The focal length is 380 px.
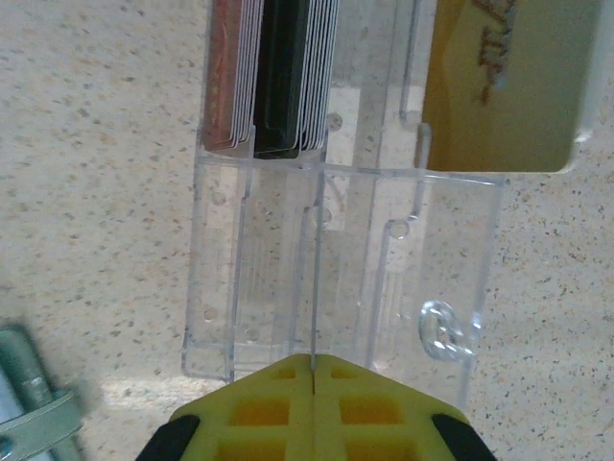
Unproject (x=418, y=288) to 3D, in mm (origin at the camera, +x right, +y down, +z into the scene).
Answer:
(60, 30, 206)

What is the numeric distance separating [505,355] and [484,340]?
0.66 inches

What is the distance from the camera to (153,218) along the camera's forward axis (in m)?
0.192

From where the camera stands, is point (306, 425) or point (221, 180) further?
point (221, 180)

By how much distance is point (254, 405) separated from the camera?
72 millimetres

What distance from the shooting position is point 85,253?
19.2 cm

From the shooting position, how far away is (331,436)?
0.058 meters

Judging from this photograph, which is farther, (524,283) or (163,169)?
(524,283)

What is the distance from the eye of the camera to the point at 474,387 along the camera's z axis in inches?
8.54

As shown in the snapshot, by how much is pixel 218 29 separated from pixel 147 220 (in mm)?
100

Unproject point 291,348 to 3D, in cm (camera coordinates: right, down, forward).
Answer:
(-0.9, 6.2, 20.4)

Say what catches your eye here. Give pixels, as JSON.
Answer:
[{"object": "credit cards", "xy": [278, 78]}]

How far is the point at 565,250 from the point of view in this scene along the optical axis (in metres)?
0.209

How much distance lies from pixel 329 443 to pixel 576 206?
0.214m

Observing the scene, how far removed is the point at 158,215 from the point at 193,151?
0.123 ft

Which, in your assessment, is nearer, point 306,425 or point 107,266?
point 306,425

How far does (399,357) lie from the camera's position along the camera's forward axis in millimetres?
211

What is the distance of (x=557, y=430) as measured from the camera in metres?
0.225
